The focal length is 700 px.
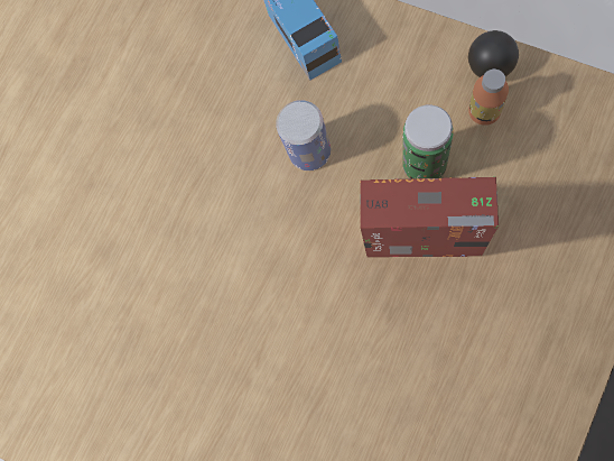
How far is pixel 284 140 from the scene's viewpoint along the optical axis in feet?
3.160

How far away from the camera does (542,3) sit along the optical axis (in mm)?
1964

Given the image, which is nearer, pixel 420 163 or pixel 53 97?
pixel 420 163

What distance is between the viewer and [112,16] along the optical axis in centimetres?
118.0

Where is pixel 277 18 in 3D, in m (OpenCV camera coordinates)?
(-0.046, -0.325, 1.064)

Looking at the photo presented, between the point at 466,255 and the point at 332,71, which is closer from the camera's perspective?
the point at 466,255

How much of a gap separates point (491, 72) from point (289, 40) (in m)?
0.313

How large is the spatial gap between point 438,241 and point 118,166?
0.528 m

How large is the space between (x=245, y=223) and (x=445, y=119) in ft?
1.128

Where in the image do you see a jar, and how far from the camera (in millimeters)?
(427, 143), 895 millimeters

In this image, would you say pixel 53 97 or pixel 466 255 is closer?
pixel 466 255

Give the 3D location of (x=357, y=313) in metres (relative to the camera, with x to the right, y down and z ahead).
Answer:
(0.074, 0.120, 1.008)

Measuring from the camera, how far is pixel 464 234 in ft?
2.874

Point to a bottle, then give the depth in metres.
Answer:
[489,98], 0.970 metres

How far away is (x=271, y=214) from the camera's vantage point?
3.478 feet

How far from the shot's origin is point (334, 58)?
1.082 metres

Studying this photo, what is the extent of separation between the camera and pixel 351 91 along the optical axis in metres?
1.091

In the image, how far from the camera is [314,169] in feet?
3.486

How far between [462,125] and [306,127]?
0.257 meters

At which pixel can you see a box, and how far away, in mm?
(301, 24), 1036 mm
